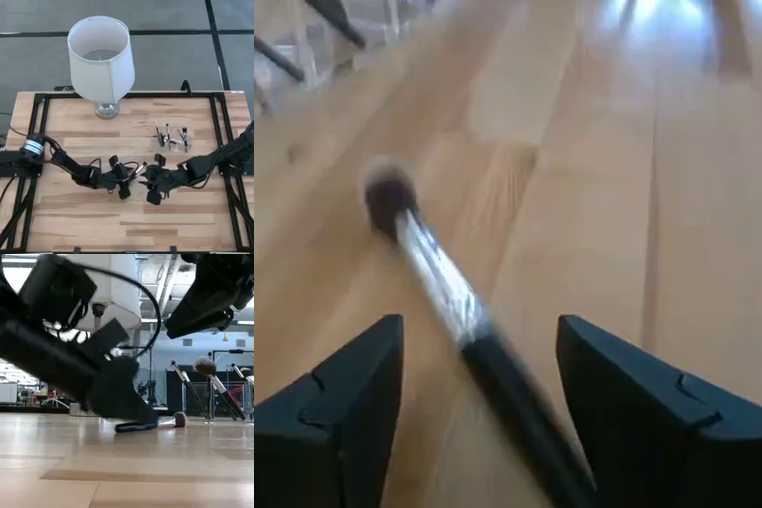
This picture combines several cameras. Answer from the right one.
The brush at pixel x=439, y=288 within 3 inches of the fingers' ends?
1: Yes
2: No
1
